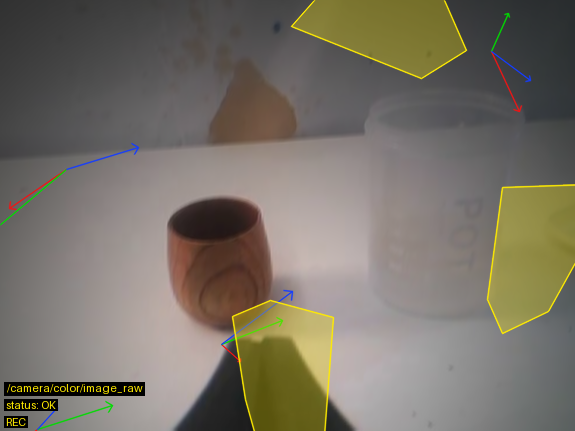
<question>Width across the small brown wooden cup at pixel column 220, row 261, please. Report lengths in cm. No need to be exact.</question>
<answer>7</answer>
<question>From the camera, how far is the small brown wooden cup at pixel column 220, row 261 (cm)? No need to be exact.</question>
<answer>37</answer>
